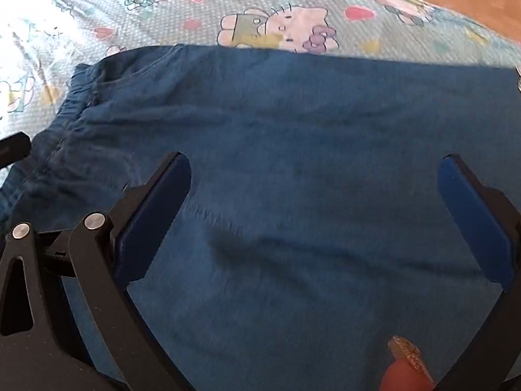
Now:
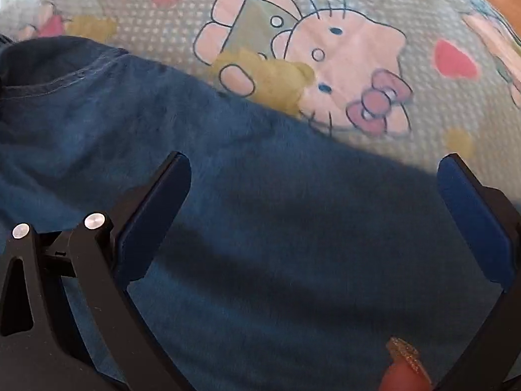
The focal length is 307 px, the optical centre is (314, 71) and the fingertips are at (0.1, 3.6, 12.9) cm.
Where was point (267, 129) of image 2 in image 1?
[265, 55]
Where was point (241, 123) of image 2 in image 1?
[251, 57]
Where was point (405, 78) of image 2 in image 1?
[330, 26]
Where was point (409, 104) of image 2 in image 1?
[335, 36]
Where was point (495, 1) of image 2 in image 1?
out of view
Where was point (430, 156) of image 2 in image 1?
[354, 53]
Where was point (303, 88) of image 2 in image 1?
[278, 42]
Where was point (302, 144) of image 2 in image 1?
[282, 56]
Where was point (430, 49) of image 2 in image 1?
[342, 11]
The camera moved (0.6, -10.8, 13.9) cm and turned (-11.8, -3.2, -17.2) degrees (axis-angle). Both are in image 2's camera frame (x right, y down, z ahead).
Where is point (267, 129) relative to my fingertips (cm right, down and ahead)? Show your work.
Same point in image 1: (265, 55)
Lens distortion: small
Corrected for the turn = (265, 55) rotated by (11.8, 3.2, 17.2) degrees = (298, -21)
Disparity in y = -21 − 129 = -150 px
Pixels from centre = -21 − 71 = -92 px
Depth = (focal length × move down − pixels from centre × move ahead) / disparity = (307 × (-10.8) − (-92) × 13.9) / (-150) = (-3315.6 − (-1278.8)) / (-150) = -2036.8 / (-150) = 13.6 cm
Right of the camera = (x − centre x) × depth / focal length = (267 − 314) × 13.6 / 307 = -2.1 cm
Down from the camera = (y − centre y) × depth / focal length = (129 − 71) × 13.6 / 307 = 2.6 cm
Offset = (right, down, depth) − fingertips = (-2.1, 2.6, 13.6) − (0.1, 3.6, 12.9) = (-2.2, -1.0, 0.7) cm
Is that point where the fingertips would close? maybe
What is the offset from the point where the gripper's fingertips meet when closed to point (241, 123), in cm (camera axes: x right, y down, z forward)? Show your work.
Same point in image 1: (251, 57)
Lens distortion: small
Corrected for the turn = (251, 57) rotated by (11.8, 3.2, 17.2) degrees = (283, -23)
Disparity in y = -23 − 123 = -146 px
Pixels from centre = -23 − 71 = -94 px
Depth = (focal length × move down − pixels from centre × move ahead) / disparity = (307 × (-10.8) − (-94) × 13.9) / (-146) = (-3315.6 − (-1306.6)) / (-146) = -2009 / (-146) = 13.8 cm
Right of the camera = (x − centre x) × depth / focal length = (241 − 314) × 13.8 / 307 = -3.3 cm
Down from the camera = (y − centre y) × depth / focal length = (123 − 71) × 13.8 / 307 = 2.3 cm
Offset = (right, down, depth) − fingertips = (-3.3, 2.3, 13.8) − (0.1, 3.6, 12.9) = (-3.4, -1.3, 0.9) cm
Is that point where the fingertips would close? maybe
